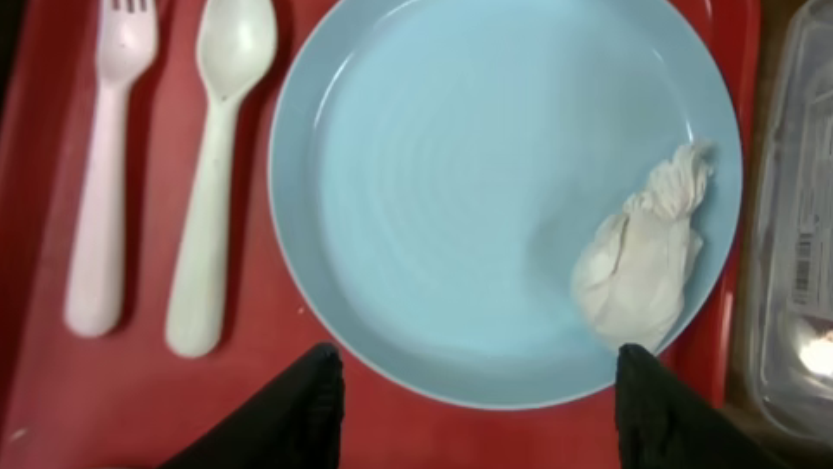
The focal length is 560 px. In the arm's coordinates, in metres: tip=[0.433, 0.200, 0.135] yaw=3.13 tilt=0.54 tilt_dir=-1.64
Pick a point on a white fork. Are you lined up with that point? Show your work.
White fork: pixel (128, 11)
Where the gripper would land: (467, 286)
Offset right in the image ≈ -0.147 m
Offset up in the image ≈ 0.115 m
Image right, in the arm's axes = (cos(yaw), sin(yaw)) = (cos(3.13), sin(3.13)) = (-1.000, 0.012)
Image up, in the arm's axes = (-sin(yaw), cos(yaw)) = (-0.012, -1.000)
Move = offset right * image right + offset up * image up = -0.147 * (-1.000, 0.012) + 0.115 * (-0.012, -1.000) = (0.146, -0.117) m
Goal = tip + move = (0.433, 0.200) + (0.146, -0.117) = (0.579, 0.083) m
Distance to move = sqrt(0.146^2 + (-0.117)^2) = 0.187 m
Lined up (within 0.02 m)? 0.187 >= 0.02, so no
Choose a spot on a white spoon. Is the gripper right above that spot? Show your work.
White spoon: pixel (235, 44)
Where the gripper would land: (467, 286)
Offset right in the image ≈ -0.099 m
Offset up in the image ≈ 0.101 m
Image right, in the arm's axes = (cos(yaw), sin(yaw)) = (cos(3.13), sin(3.13)) = (-1.000, 0.012)
Image up, in the arm's axes = (-sin(yaw), cos(yaw)) = (-0.012, -1.000)
Move = offset right * image right + offset up * image up = -0.099 * (-1.000, 0.012) + 0.101 * (-0.012, -1.000) = (0.098, -0.102) m
Goal = tip + move = (0.433, 0.200) + (0.098, -0.102) = (0.531, 0.098) m
Distance to move = sqrt(0.098^2 + (-0.102)^2) = 0.141 m
Lined up (within 0.02 m)? 0.141 >= 0.02, so no
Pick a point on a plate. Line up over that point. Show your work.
Plate: pixel (505, 78)
Where the gripper would land: (467, 286)
Offset right in the image ≈ 0.016 m
Offset up in the image ≈ 0.087 m
Image right, in the arm's axes = (cos(yaw), sin(yaw)) = (cos(3.13), sin(3.13)) = (-1.000, 0.012)
Image up, in the arm's axes = (-sin(yaw), cos(yaw)) = (-0.012, -1.000)
Move = offset right * image right + offset up * image up = 0.016 * (-1.000, 0.012) + 0.087 * (-0.012, -1.000) = (-0.017, -0.087) m
Goal = tip + move = (0.433, 0.200) + (-0.017, -0.087) = (0.416, 0.113) m
Distance to move = sqrt((-0.017)^2 + (-0.087)^2) = 0.089 m
Lined up before moving (within 0.02 m)? 0.089 >= 0.02, so no
